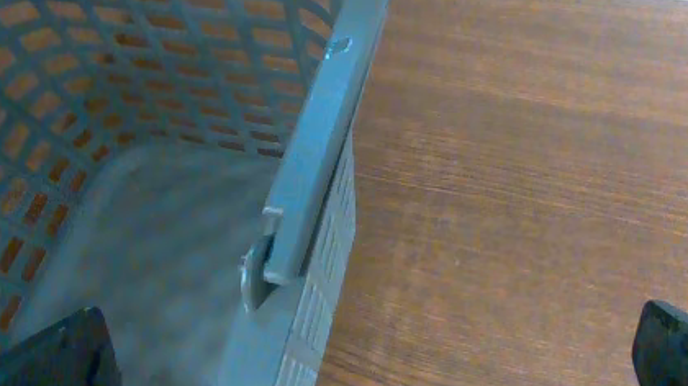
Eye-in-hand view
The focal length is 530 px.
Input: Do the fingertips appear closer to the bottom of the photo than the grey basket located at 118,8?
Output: yes
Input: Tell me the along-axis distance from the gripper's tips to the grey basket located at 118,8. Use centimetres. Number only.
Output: 26.6
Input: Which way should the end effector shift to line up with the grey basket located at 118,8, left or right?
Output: left
